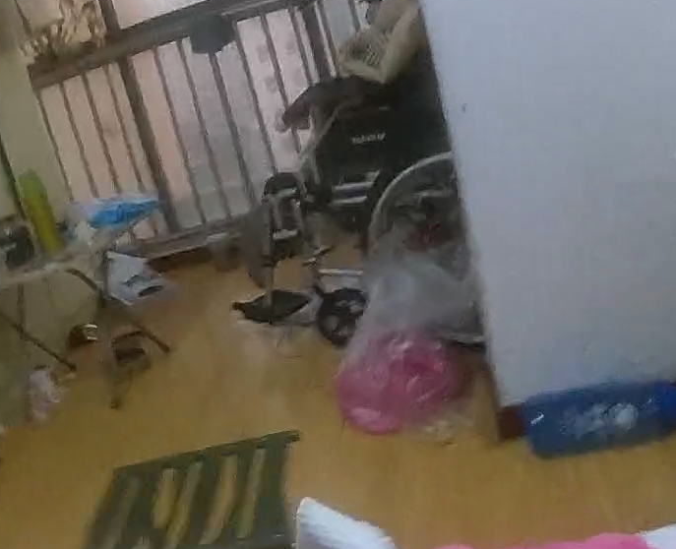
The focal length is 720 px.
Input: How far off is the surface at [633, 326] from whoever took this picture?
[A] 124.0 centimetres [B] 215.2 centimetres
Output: A
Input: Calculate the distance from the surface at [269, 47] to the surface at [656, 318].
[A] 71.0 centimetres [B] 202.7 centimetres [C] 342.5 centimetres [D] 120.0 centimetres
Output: B
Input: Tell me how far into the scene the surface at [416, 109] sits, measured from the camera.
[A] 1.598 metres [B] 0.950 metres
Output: A
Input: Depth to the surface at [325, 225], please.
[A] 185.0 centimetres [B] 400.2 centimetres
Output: A
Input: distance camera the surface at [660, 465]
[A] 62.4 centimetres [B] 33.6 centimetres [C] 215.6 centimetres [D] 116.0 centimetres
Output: D
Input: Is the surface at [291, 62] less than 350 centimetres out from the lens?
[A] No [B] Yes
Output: B
